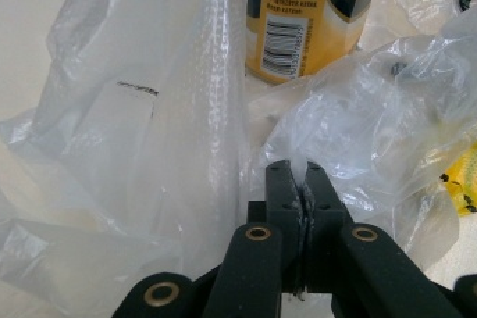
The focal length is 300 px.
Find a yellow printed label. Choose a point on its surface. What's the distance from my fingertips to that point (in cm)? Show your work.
Where the fingertips would meet: at (291, 186), depth ≈ 11.4 cm
Yellow printed label: at (303, 32), depth ≈ 11.4 cm
Ahead = object depth − fingertip depth = 11.4 − 11.4 = 0.0 cm
Right of the fingertips ≈ 0.5 cm
Down from the fingertips ≈ -5.9 cm
Total distance = √(ahead² + right² + down²) = √(0.0² + 0.5² + (-5.9)²) = 5.9 cm
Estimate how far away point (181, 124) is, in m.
0.117
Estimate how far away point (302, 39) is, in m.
0.118
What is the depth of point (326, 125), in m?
0.106
